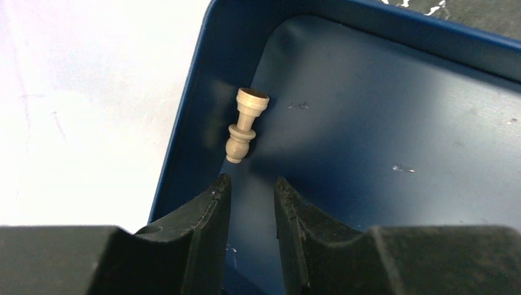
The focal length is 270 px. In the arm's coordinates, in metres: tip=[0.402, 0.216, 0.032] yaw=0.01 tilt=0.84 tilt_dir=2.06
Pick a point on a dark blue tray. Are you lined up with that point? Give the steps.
Dark blue tray: at (387, 126)
Where the gripper would land if lowered straight down: (259, 177)
Gap right in the image ≈ 0.066 m
Gap up in the image ≈ 0.033 m
Image right, in the arm's axes = (cos(yaw), sin(yaw)) = (cos(0.01), sin(0.01)) = (1.000, 0.010)
Image up, in the arm's axes = (-sin(yaw), cos(yaw)) = (-0.010, 1.000)
Move = gap right × image right + gap up × image up = 0.066 × (1.000, 0.010) + 0.033 × (-0.010, 1.000) = (0.066, 0.034) m
New position = tip + move = (0.402, 0.216) + (0.066, 0.034) = (0.468, 0.250) m
Length of the move = √(0.066² + 0.034²) = 0.074 m
Lined up (within 0.02 m)? 0.074 ≥ 0.02, so no
